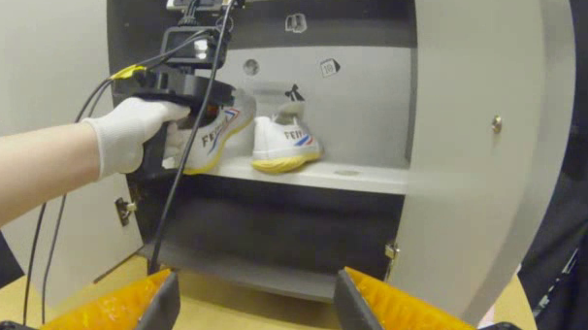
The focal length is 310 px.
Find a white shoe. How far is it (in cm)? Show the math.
Position in the image: (285, 146)
Edges: (252, 152), (307, 129)
Apparent size = √((307 - 252)² + (152 - 129)²) = 60 px
Actual size ≈ 7.6 cm
Distance from the camera = focal length · actual size / apparent size = 310 · 7.6 / 60 = 39.3 cm
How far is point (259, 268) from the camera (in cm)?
52.7
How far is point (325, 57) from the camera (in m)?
0.56
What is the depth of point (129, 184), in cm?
51.4
